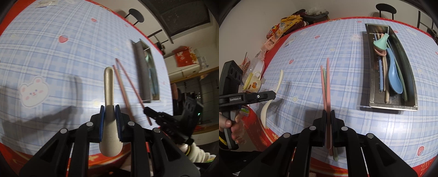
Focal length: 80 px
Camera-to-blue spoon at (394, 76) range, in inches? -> About 5.4 inches
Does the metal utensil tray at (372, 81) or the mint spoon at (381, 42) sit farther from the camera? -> The mint spoon
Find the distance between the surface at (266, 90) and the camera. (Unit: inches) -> About 12.0 inches
